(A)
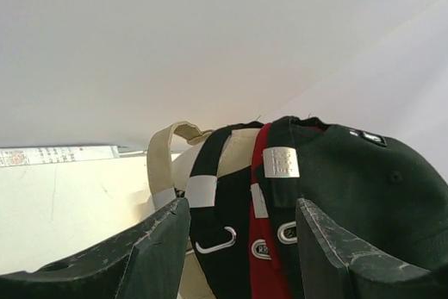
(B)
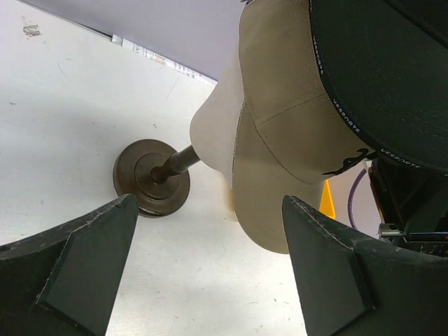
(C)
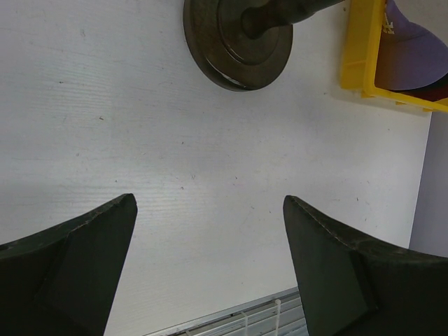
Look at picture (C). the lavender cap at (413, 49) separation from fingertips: 16.8 inches.
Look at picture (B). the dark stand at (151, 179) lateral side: Left.
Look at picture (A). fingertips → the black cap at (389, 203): 4.4 inches.
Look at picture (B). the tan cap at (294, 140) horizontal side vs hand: Right.
